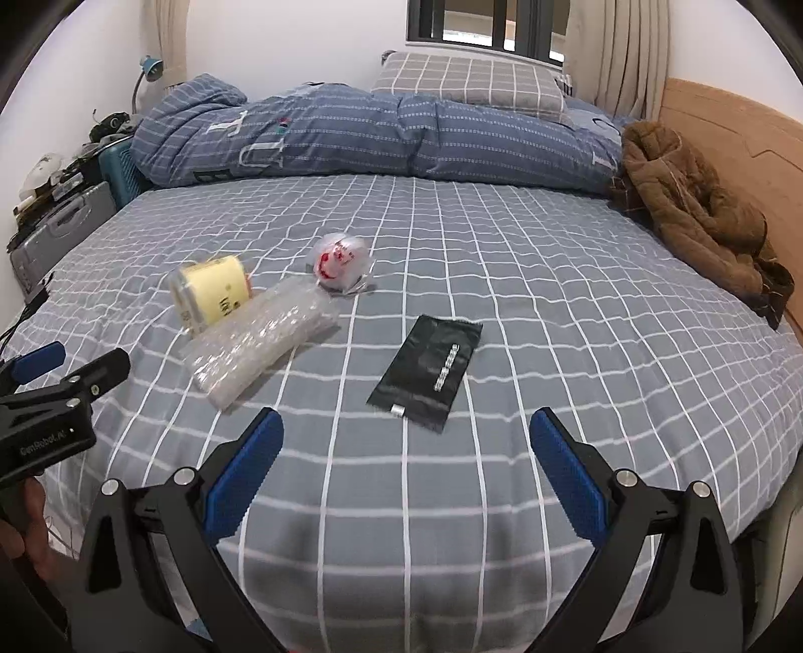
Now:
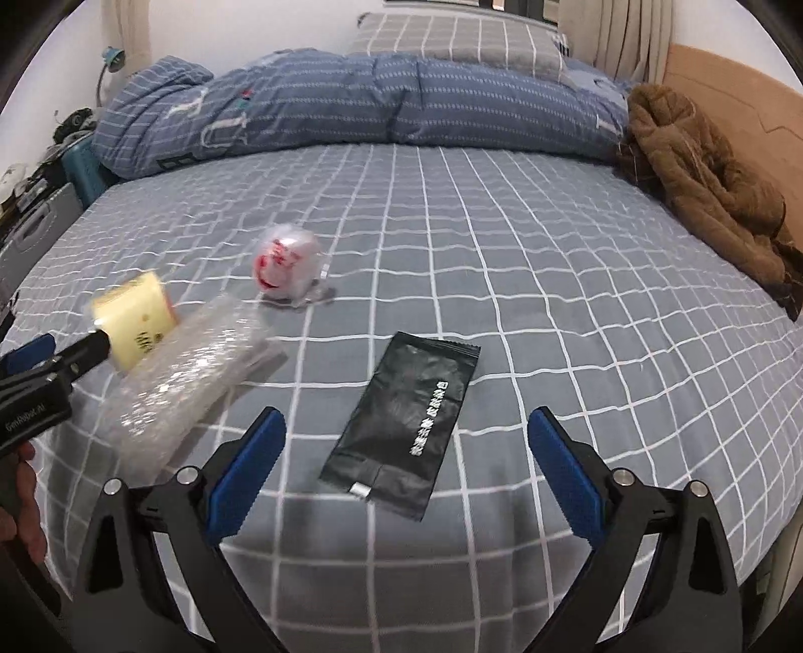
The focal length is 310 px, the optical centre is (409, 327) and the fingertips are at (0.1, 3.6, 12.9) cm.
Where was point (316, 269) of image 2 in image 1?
[363, 268]
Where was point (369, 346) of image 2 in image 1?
[402, 322]
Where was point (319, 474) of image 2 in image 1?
[367, 400]
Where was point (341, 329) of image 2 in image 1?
[381, 310]
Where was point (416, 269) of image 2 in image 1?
[436, 275]
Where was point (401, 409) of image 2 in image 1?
[426, 361]
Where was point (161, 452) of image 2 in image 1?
[234, 389]
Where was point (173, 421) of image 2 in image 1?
[248, 364]
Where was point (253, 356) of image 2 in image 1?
[314, 324]
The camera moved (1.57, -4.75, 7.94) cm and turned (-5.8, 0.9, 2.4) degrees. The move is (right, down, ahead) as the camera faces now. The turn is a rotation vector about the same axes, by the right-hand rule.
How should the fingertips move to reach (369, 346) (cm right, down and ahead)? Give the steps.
In image 1: (402, 322)
Lens distortion: small
Corrected for the turn = (402, 322) rotated by (5.8, -0.9, -2.4) degrees = (396, 291)
Disparity in y = 291 − 346 = -55 px
Pixels from centre = 291 − 327 = -36 px
Depth = (focal length × move down − pixels from centre × move ahead) / disparity = (310 × (-4.75) − (-36) × 7.94) / (-55) = (-1472.5 − (-285.84)) / (-55) = -1186.66 / (-55) = 21.6 cm
Right of the camera = (x − centre x) × depth / focal length = (369 − 409) × 21.6 / 310 = -2.8 cm
Down from the camera = (y − centre y) × depth / focal length = (346 − 327) × 21.6 / 310 = 1.3 cm
Offset = (right, down, depth) − fingertips = (-2.8, 1.3, 21.6) − (0.1, 3.6, 12.9) = (-2.9, -2.3, 8.7) cm
Between the fingers? no
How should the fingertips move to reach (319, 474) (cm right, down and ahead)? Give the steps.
In image 1: (367, 400)
Lens distortion: too large to triangulate
Depth by eye ≈ 15.2 cm
Right of the camera ≈ -4.9 cm
Down from the camera ≈ 8.1 cm
Offset = (right, down, depth) − fingertips = (-4.9, 8.1, 15.2) − (0.1, 3.6, 12.9) = (-5.0, 4.5, 2.3) cm
Between the fingers? no
